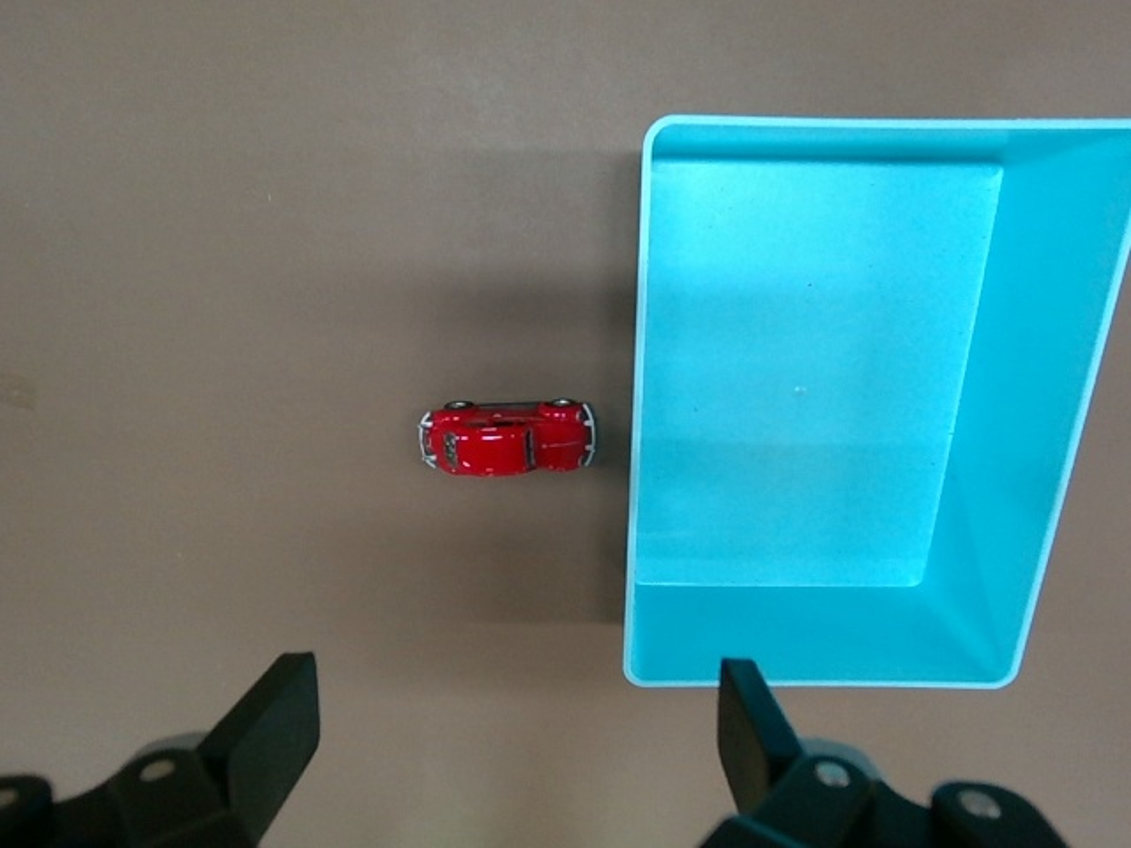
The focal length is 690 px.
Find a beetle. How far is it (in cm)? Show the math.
Location: (508, 440)
Opposite edges: (419, 440), (594, 437)
Size in the image = sqrt((594 - 419)^2 + (440 - 437)^2) = 175 px
Physical size: about 11.5 cm
Distance from the camera = focal length * physical size / size in the image = 690 * 11.5 / 175 = 45.3 cm
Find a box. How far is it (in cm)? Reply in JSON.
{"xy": [1043, 444], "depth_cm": 38.6}
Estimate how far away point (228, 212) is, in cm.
42.4
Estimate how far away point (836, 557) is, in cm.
49.8
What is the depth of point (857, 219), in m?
0.424
